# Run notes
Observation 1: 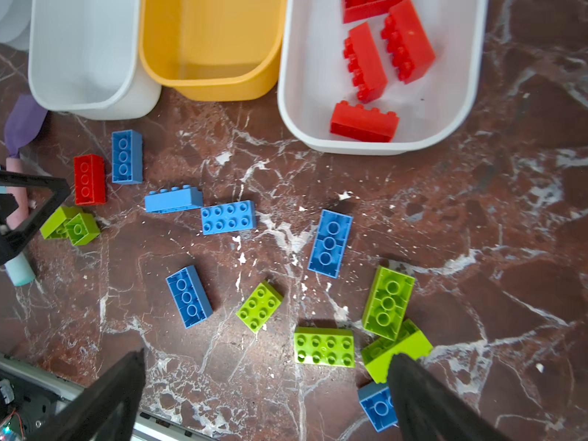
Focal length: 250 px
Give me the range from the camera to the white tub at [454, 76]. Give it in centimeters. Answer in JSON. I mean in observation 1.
{"result_cm": 24.7}
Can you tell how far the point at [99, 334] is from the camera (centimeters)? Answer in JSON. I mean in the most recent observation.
{"result_cm": 32.8}
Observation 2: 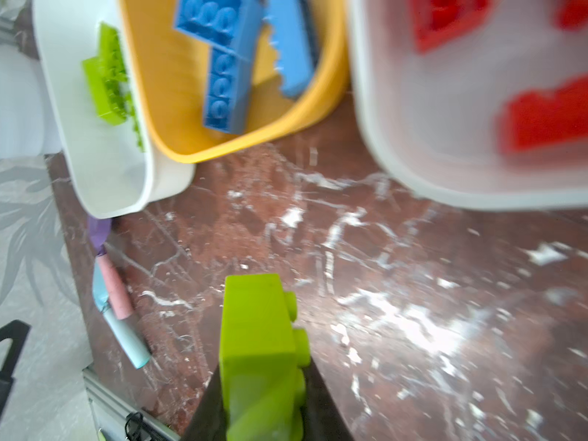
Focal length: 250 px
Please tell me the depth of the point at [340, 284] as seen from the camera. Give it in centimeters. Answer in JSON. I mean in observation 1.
{"result_cm": 29.5}
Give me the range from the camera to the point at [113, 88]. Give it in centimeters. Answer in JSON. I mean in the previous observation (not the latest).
{"result_cm": 33.1}
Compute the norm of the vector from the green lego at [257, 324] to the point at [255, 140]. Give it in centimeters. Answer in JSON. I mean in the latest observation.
{"result_cm": 11.2}
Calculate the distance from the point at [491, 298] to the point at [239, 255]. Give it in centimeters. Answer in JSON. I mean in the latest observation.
{"result_cm": 20.1}
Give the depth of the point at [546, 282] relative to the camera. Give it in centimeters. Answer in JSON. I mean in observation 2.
{"result_cm": 16.1}
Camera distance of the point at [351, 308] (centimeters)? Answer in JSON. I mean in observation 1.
{"result_cm": 29.3}
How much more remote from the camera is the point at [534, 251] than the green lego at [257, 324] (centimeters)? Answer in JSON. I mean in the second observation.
{"result_cm": 9.5}
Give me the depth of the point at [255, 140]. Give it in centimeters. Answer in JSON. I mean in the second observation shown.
{"result_cm": 15.0}
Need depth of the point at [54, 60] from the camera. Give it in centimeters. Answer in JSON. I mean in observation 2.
{"result_cm": 25.7}
